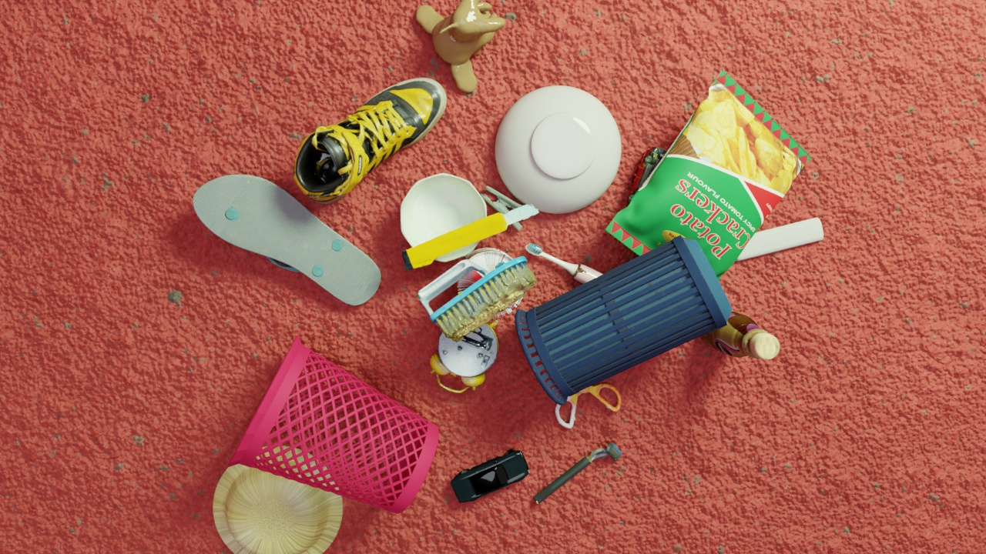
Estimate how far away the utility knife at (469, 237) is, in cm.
92.8
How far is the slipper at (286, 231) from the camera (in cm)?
97.1
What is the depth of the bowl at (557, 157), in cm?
96.1
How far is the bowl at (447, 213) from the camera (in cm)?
96.5
